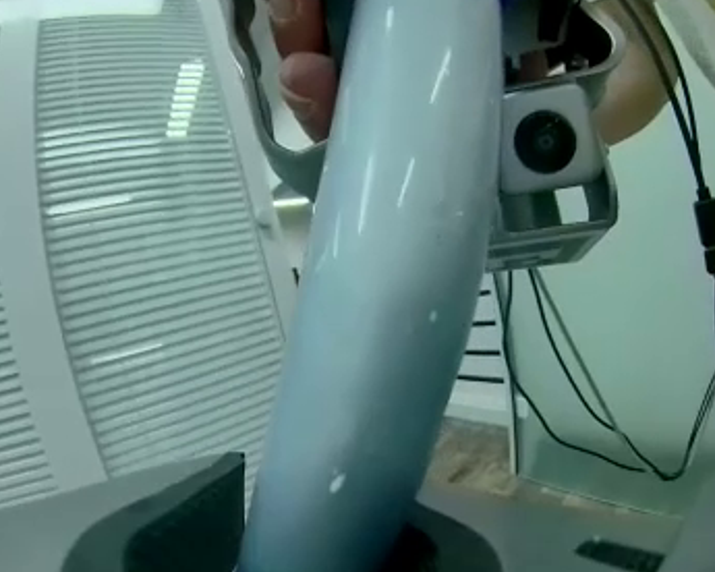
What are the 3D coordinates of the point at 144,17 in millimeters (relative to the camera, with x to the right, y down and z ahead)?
(-448, -654, 491)

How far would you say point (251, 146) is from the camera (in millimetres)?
622

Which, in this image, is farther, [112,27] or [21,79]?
[112,27]

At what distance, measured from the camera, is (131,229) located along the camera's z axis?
0.449m

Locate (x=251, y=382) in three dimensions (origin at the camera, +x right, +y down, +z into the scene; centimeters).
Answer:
(-19.8, 18.9, 56.2)

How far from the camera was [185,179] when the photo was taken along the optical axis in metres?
0.525

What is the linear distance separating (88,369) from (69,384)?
4.0 cm

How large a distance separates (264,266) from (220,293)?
109 millimetres

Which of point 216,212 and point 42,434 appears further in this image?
point 216,212

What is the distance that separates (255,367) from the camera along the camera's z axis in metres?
0.571

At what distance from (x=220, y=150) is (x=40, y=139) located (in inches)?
14.11

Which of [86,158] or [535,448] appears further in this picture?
[535,448]

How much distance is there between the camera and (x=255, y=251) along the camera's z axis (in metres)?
0.604

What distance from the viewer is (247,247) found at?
1.947 feet

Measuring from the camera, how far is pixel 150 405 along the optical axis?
1.416 feet

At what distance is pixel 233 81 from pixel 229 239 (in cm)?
39.0

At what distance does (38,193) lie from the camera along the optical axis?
0.341 metres

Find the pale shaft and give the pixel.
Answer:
(409, 249)
